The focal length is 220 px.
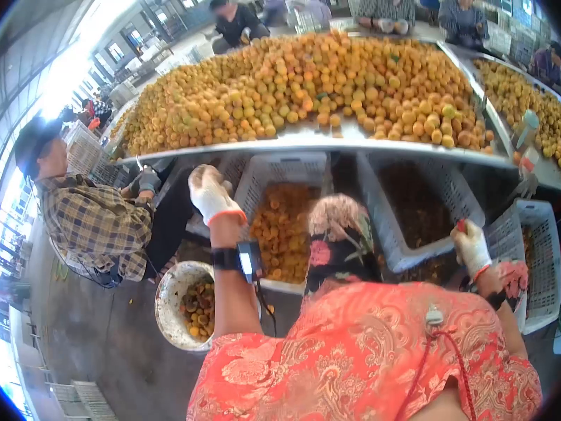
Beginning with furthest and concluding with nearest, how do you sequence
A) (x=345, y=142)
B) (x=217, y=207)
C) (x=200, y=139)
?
(x=200, y=139)
(x=345, y=142)
(x=217, y=207)

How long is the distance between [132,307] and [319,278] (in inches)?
55.46

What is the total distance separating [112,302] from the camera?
1165mm

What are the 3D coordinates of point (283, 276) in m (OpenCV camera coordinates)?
(0.015, 0.281, 0.889)

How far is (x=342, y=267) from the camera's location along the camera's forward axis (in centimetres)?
43.6

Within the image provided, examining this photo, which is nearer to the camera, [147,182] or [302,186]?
[147,182]

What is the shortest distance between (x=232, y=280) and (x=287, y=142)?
0.558 m

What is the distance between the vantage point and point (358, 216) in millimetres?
469

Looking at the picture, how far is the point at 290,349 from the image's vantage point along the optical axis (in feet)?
0.707

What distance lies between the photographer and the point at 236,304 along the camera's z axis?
32.9cm

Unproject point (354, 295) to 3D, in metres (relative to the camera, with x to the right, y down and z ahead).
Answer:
(0.106, 0.122, 0.278)

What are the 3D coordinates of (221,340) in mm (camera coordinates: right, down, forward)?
(-87, 195, 270)

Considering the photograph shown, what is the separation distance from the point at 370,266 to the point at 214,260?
0.336 metres

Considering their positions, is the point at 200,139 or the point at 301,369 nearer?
the point at 301,369

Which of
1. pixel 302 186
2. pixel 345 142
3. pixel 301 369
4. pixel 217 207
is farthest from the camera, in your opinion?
pixel 302 186

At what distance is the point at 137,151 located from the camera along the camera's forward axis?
40.91 inches

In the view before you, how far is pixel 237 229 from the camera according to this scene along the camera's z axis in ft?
1.199

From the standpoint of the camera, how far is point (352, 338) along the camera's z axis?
20.7cm

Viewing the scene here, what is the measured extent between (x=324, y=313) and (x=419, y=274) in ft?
2.274

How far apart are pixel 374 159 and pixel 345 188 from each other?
464 mm

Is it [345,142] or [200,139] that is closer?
[345,142]

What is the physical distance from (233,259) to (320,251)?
209 millimetres

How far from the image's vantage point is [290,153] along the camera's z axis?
84.7 centimetres
